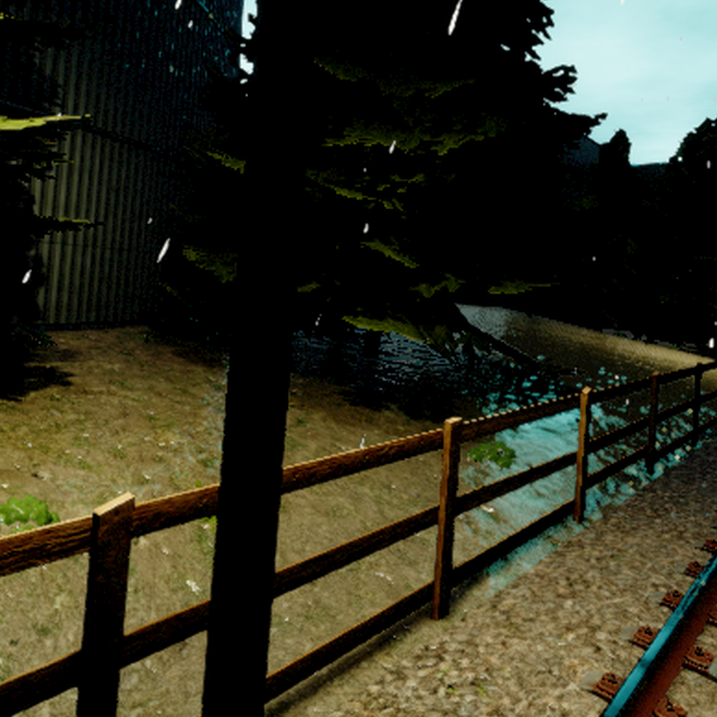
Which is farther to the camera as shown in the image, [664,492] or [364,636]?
[664,492]

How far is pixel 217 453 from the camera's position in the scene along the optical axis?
614 cm

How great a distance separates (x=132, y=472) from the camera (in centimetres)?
540

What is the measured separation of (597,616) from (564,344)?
48.2ft

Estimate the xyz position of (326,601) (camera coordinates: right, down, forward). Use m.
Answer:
(-0.23, 1.75, 4.75)

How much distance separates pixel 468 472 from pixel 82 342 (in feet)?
18.5

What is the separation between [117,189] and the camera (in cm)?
942

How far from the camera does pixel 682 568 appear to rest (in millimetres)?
5283

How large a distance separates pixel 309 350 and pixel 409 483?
4.98 metres

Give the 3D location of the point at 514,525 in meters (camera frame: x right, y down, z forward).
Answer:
(1.54, 1.58, 6.10)

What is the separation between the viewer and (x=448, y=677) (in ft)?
12.7

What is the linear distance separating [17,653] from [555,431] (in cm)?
668

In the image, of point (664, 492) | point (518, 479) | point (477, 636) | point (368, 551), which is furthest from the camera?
point (664, 492)

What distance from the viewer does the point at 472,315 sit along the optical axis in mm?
21915

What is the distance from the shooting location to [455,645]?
13.9ft

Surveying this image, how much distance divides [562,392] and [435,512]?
708 centimetres

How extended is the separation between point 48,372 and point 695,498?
7.80 metres

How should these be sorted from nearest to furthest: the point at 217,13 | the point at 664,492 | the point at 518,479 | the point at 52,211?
the point at 518,479
the point at 664,492
the point at 52,211
the point at 217,13

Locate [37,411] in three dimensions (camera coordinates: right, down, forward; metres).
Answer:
(-3.14, 0.46, 6.03)

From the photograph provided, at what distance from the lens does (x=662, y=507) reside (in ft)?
23.0

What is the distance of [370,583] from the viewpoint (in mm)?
4960

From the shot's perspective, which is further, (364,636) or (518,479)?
(518,479)

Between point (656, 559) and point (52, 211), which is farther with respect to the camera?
point (52, 211)
